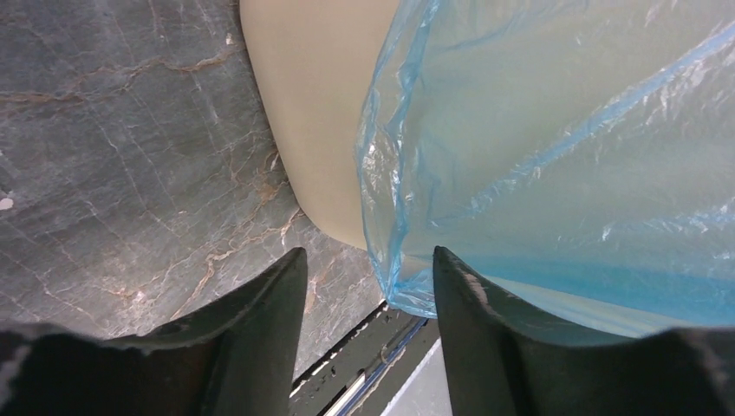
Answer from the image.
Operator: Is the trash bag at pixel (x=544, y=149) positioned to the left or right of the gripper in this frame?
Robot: right
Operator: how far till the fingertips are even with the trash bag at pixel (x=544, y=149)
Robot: 2.1 centimetres
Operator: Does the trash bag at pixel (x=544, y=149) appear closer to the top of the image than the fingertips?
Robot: yes
